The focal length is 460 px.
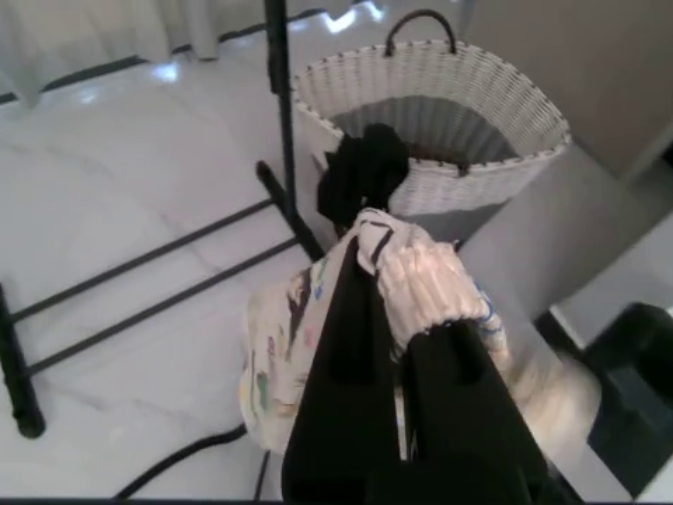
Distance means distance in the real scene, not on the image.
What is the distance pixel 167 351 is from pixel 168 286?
0.537 ft

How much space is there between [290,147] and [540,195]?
0.790 metres

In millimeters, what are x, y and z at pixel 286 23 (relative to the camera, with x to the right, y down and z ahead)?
(-79, -368, 729)

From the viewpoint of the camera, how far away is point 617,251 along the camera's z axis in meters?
1.254

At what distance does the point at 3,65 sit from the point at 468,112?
124.8cm

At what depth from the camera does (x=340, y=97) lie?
97.1 centimetres

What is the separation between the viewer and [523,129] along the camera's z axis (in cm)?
93.5

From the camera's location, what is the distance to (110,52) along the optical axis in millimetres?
1413

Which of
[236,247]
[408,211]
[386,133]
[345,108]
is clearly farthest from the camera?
[236,247]

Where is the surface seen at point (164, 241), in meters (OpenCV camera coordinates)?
(-0.440, -0.027, 1.174)

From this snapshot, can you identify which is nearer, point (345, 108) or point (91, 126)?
point (345, 108)

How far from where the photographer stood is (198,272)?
1.136 metres

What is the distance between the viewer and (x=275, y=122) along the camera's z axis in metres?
1.400

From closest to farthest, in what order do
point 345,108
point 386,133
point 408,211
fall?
1. point 386,133
2. point 408,211
3. point 345,108

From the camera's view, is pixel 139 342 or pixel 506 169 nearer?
pixel 506 169

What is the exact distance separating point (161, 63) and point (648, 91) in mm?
1439

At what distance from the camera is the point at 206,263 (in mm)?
1150

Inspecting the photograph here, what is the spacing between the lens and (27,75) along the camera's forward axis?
1.314 metres

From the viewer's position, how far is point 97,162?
1285 millimetres

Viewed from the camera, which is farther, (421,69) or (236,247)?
(236,247)

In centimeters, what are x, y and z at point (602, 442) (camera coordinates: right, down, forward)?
(30.6, 21.9, 51.0)

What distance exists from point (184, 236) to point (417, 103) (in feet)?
2.196

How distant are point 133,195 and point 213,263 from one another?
1.026ft
